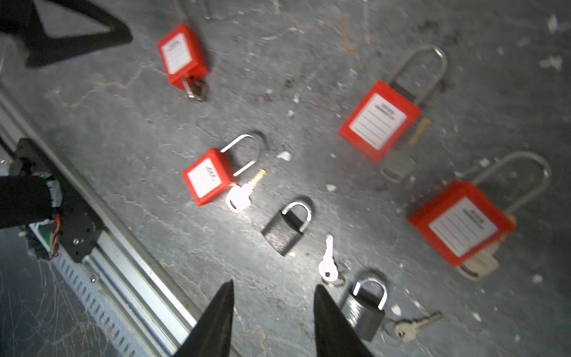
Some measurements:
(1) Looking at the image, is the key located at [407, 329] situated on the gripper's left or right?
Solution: right
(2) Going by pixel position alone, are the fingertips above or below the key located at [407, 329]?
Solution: above
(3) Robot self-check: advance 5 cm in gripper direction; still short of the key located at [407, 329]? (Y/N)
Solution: N
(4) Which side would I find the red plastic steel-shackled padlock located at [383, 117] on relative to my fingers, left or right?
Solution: right
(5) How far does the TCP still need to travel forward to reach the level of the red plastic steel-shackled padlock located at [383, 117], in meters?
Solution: 0.093 m
